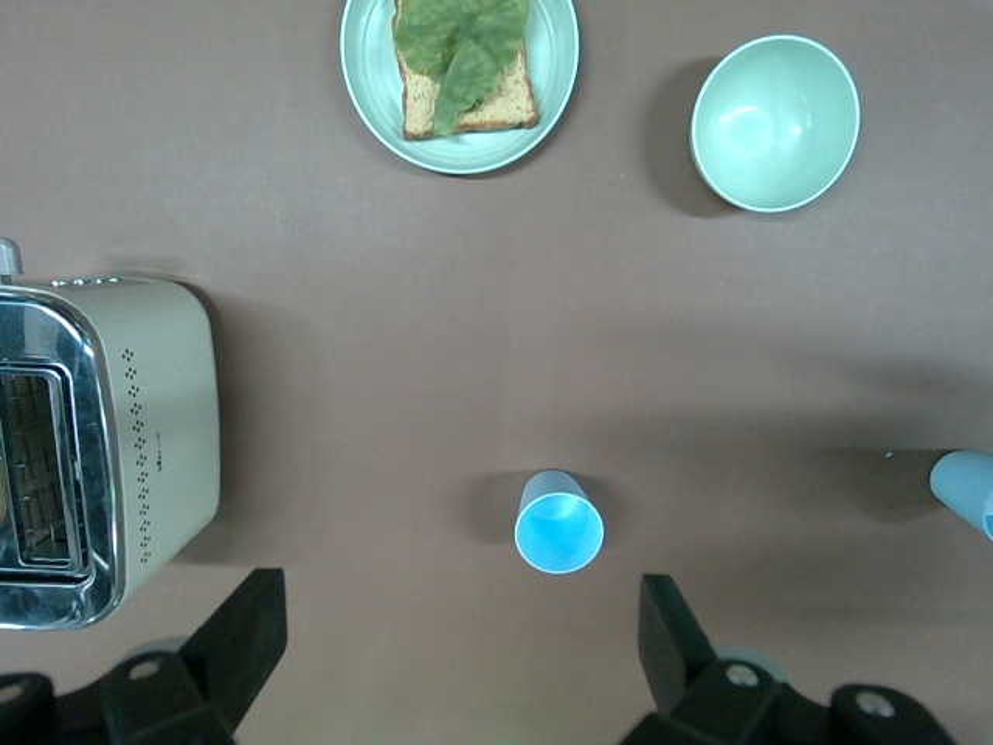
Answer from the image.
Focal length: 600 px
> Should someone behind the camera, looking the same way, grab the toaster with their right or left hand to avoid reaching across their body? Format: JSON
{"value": "left"}
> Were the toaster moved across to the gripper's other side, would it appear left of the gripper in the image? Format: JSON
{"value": "no"}
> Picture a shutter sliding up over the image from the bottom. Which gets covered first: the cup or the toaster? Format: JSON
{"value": "the cup"}
